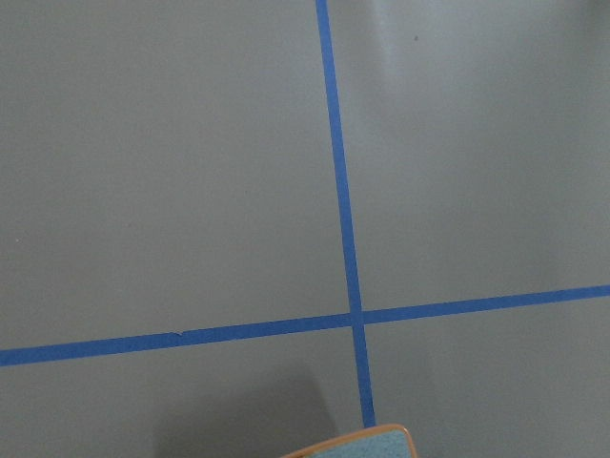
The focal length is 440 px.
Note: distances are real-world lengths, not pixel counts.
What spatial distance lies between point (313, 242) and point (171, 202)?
11.2cm

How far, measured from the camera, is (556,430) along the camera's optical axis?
0.377 metres

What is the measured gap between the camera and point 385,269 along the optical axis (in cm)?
36.1

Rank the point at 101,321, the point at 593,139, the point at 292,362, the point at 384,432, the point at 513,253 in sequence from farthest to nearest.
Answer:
1. the point at 593,139
2. the point at 513,253
3. the point at 292,362
4. the point at 101,321
5. the point at 384,432

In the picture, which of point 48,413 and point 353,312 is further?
point 353,312

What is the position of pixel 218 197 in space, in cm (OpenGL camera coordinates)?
(-6.5, 2.5, -33.6)

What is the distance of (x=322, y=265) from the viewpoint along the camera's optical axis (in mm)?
348

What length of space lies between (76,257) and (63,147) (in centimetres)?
7.9

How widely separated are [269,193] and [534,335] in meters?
0.263

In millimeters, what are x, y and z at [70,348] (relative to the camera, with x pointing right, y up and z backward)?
(-155, -78, -292)

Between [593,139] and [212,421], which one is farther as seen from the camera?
[593,139]

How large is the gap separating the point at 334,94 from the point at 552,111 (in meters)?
0.229

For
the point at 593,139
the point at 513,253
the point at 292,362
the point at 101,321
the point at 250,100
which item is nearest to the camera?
the point at 101,321

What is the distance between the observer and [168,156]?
33.1 centimetres

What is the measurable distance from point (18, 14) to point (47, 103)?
72 mm

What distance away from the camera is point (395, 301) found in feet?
1.177

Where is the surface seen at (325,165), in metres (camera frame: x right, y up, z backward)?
(0.017, 0.054, -0.364)

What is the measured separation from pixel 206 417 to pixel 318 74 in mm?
283

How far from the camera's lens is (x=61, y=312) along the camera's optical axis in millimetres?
294

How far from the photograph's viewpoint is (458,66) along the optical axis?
41.8 centimetres

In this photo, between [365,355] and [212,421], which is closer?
[212,421]

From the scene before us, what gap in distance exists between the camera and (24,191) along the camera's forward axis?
0.989 feet

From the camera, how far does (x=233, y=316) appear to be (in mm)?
323
